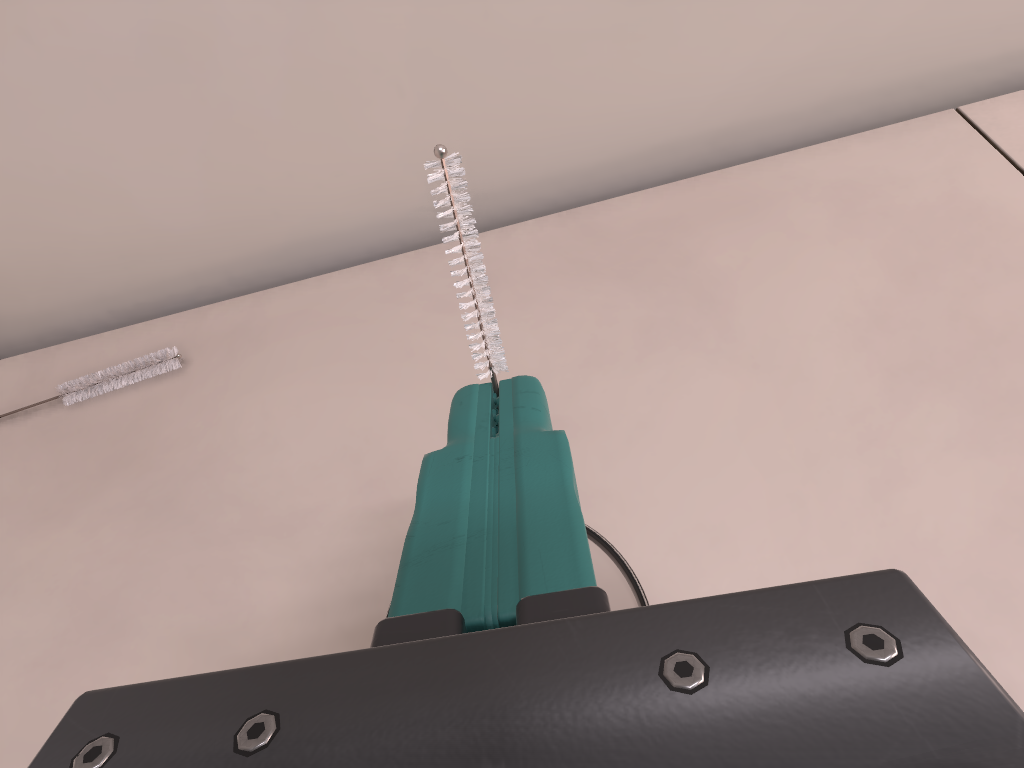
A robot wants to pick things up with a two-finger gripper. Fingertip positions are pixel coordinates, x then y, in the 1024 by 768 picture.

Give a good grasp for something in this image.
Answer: [[124, 402], [127, 357]]

